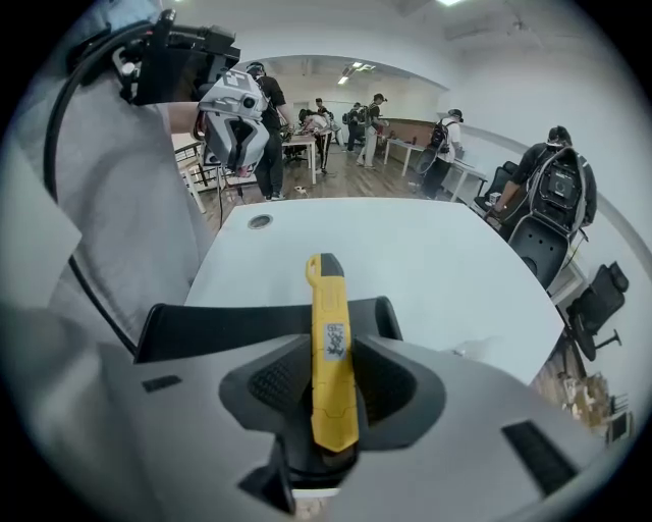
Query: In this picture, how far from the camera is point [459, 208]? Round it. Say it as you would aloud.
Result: nineteen inches
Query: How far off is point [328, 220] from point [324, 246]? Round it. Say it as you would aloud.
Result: four inches
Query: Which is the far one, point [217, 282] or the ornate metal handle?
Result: not in this picture
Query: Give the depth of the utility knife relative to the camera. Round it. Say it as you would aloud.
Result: four inches
